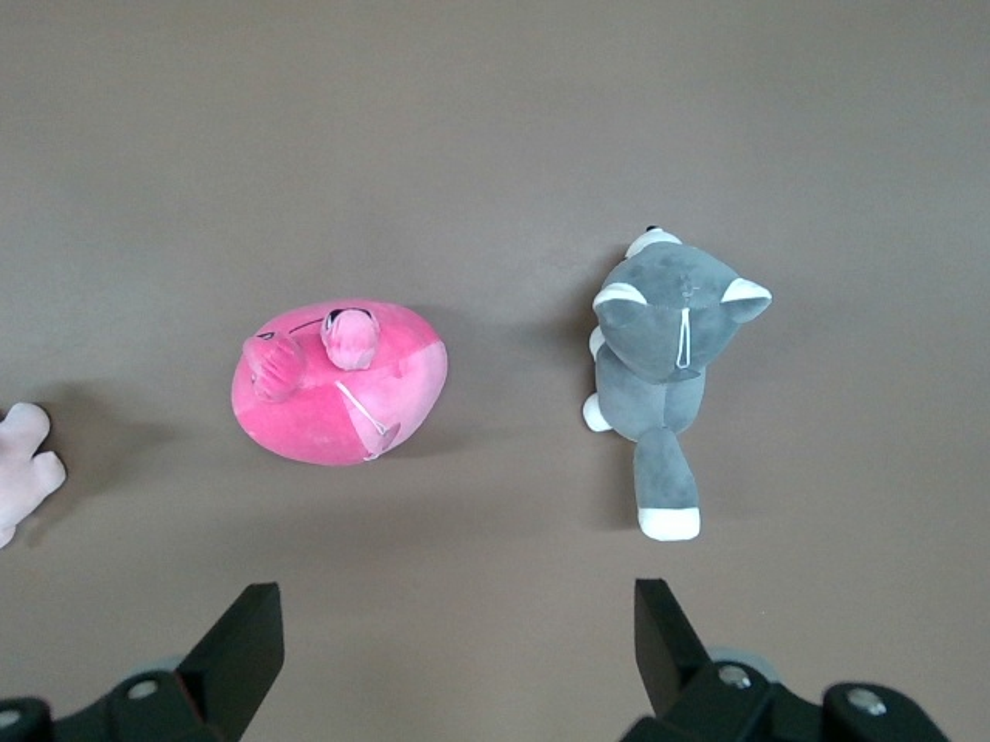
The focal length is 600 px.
* **Up or down in image to aim the fingers at the pink toy seen at <337, 379>:** Up
* **fingers to the pink toy seen at <337, 379> forward along the tool axis:** 30.1 centimeters
* **the pink toy seen at <337, 379> lateral offset from jaws:** Left 11.0 centimeters
